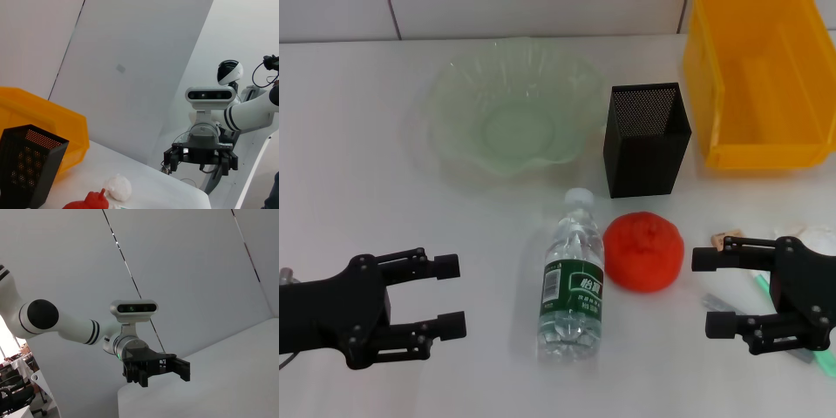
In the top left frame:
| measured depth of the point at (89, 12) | 0.890 m |
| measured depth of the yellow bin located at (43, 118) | 0.472 m |
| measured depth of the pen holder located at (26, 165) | 0.364 m |
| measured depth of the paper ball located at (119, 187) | 0.543 m |
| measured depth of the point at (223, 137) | 1.977 m |
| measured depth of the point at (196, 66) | 2.457 m |
